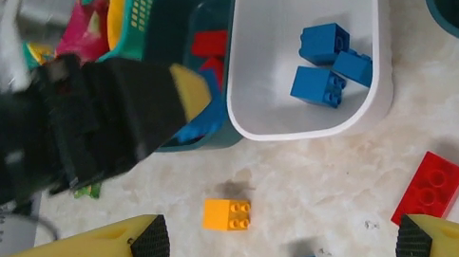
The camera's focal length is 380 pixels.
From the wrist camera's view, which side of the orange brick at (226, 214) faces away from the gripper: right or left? left
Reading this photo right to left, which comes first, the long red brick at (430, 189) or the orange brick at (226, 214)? the long red brick
